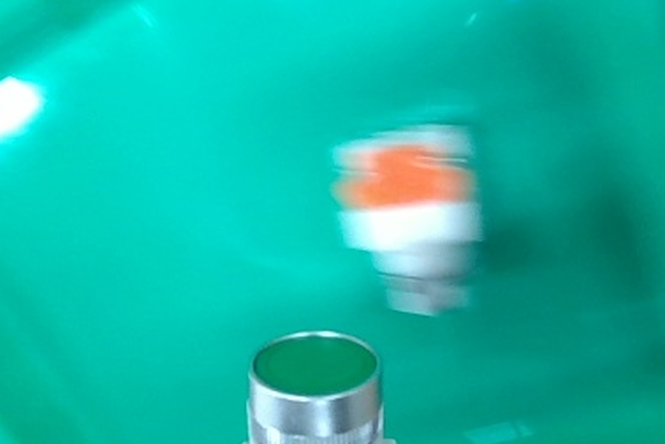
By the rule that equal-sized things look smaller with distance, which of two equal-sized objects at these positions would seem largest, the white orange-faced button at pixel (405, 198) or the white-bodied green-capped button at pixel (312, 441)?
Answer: the white-bodied green-capped button
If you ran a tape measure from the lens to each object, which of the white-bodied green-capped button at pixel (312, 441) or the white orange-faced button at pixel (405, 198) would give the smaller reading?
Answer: the white-bodied green-capped button
